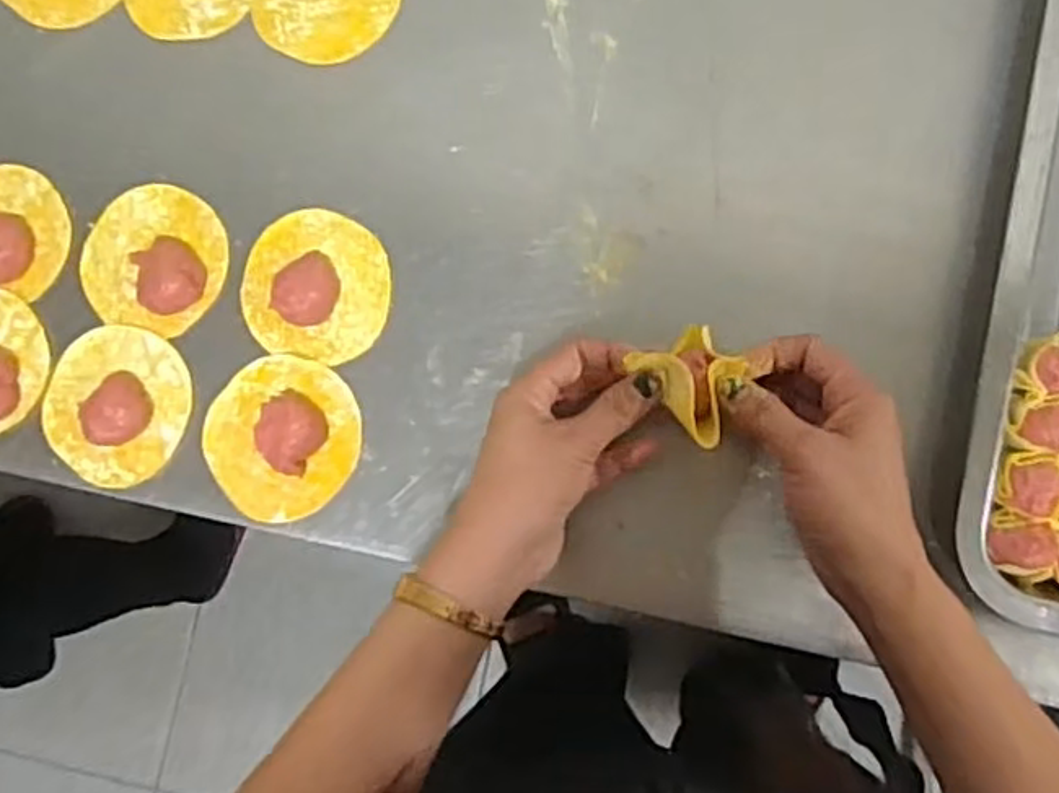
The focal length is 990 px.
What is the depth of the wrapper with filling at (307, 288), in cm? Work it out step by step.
Edge pixels: (322, 209), (322, 365)
True size ≈ 8.4 cm
Apparent size = 365 − 209 = 156 px
Depth = focal length × true size ÷ apparent size = 990 × 8.4 ÷ 156 = 53.3 cm
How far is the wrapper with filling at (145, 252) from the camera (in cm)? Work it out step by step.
Edge pixels: (165, 184), (166, 339)
True size ≈ 8.6 cm
Apparent size = √((166 − 165)² + (339 − 184)²) = 155 px
Depth = focal length × true size ÷ apparent size = 990 × 8.6 ÷ 155 = 54.9 cm
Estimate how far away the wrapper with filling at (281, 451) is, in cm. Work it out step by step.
Edge pixels: (281, 356), (281, 525)
True size ≈ 8.9 cm
Apparent size = 525 − 356 = 169 px
Depth = focal length × true size ÷ apparent size = 990 × 8.9 ÷ 169 = 52.1 cm
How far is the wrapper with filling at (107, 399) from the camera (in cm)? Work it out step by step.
Edge pixels: (116, 326), (116, 491)
True size ≈ 8.9 cm
Apparent size = 491 − 326 = 165 px
Depth = focal length × true size ÷ apparent size = 990 × 8.9 ÷ 165 = 53.4 cm
